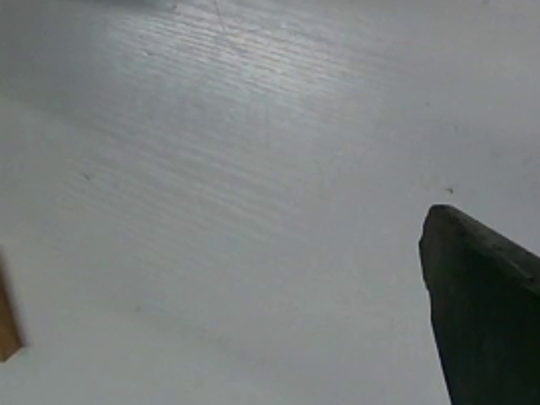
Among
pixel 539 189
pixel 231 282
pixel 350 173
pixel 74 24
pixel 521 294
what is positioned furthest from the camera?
pixel 231 282

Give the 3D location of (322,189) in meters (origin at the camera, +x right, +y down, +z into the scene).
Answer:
(0.021, -0.006, 0.313)

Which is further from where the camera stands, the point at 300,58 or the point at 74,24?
the point at 74,24

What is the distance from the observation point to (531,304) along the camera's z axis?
98 millimetres

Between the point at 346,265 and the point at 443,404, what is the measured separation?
69mm

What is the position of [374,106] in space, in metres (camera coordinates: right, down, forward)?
(0.038, -0.036, 0.291)

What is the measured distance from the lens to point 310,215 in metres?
0.319

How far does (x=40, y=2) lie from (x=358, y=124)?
14.9 centimetres

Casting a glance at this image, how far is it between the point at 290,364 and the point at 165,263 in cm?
7.1

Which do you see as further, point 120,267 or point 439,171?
point 120,267

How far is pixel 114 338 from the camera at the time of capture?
0.387m

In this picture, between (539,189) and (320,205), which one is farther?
(320,205)

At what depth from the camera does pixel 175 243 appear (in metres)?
0.351

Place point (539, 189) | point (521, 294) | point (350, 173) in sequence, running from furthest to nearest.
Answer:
1. point (350, 173)
2. point (539, 189)
3. point (521, 294)

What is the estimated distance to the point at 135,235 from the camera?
358 millimetres

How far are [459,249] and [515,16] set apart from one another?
6.28 inches

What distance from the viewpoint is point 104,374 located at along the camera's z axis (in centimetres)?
40.0

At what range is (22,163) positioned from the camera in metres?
0.368

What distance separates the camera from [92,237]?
0.369m

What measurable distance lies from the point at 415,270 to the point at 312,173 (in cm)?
5.5

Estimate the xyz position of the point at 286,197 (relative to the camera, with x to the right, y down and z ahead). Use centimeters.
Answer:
(0.7, -0.3, 32.0)

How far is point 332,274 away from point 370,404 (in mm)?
61

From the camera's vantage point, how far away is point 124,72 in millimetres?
326
